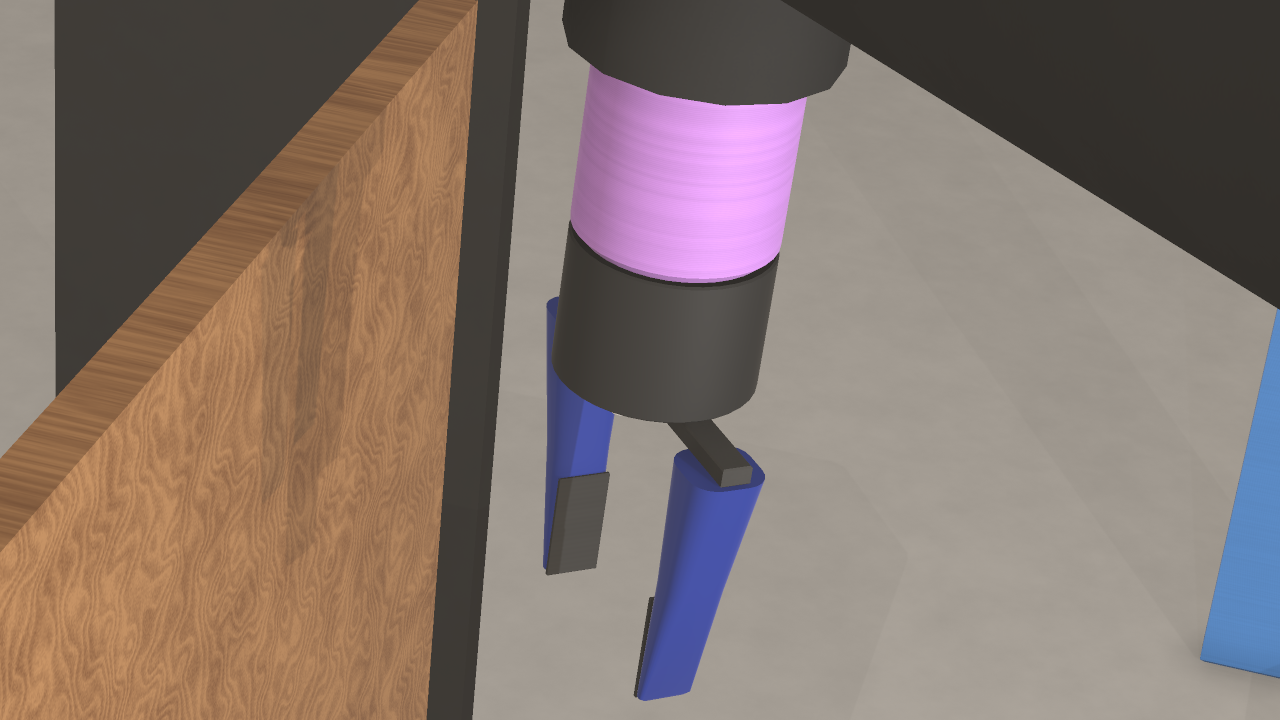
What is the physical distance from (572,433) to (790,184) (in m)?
0.12

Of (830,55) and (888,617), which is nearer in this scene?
(830,55)

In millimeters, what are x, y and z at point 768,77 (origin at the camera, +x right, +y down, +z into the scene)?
(34, -74, 795)

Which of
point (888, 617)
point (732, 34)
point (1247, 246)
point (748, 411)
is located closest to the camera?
point (1247, 246)

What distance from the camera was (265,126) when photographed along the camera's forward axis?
7.095 ft

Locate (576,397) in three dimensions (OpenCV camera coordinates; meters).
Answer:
(-0.019, 0.011, 0.916)

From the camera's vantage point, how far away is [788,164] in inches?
32.74

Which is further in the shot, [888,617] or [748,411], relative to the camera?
[748,411]

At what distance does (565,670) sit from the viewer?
2.59 meters

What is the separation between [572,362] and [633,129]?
79 mm

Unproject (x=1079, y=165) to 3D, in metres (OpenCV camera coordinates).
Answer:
(0.070, -0.031, 0.482)

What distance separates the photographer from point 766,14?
0.79 metres

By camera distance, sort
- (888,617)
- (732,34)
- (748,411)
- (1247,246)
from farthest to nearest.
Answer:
(748,411) > (888,617) > (732,34) > (1247,246)

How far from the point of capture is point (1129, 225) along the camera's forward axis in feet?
11.31

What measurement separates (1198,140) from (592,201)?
0.43m

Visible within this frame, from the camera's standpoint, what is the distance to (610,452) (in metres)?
2.91

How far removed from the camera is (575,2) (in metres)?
0.81

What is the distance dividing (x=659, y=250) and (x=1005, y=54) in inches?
13.42

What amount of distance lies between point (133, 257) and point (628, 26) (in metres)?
1.50

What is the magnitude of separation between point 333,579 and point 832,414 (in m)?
1.93

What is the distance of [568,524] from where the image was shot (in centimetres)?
93.9

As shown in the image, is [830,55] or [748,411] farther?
[748,411]

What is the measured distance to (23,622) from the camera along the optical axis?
81.3 cm
